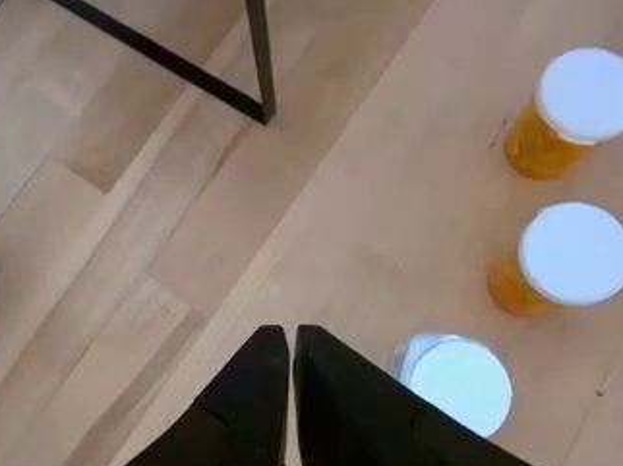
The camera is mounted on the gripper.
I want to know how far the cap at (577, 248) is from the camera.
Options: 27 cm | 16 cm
27 cm
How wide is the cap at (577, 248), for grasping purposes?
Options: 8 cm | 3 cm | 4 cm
4 cm
